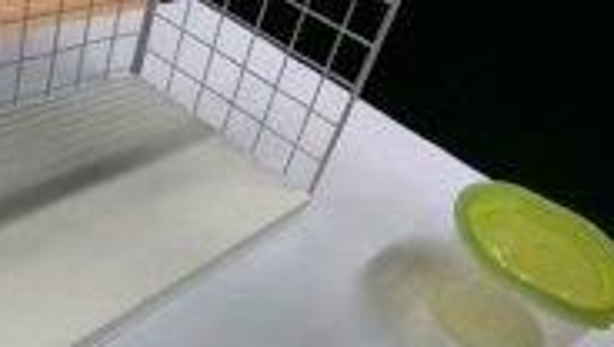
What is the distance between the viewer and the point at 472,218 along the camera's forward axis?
1.319 ft

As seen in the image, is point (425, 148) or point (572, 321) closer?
point (572, 321)

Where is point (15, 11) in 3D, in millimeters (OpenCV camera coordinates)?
(-225, -125, 540)

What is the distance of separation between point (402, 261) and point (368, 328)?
75 mm

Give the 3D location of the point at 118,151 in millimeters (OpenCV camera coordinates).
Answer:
(-110, -13, 411)

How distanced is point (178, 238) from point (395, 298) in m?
0.13

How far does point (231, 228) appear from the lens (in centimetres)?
39.4

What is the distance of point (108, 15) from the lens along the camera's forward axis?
0.59m

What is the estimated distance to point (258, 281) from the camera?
0.39m

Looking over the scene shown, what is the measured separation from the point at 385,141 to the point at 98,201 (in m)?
0.27

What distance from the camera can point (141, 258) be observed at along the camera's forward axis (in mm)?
347

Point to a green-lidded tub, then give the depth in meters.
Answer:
(532, 265), 0.393 meters

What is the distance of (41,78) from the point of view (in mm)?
465

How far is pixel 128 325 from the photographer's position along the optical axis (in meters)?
0.33

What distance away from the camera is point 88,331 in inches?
11.72

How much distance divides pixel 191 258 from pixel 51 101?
0.477ft
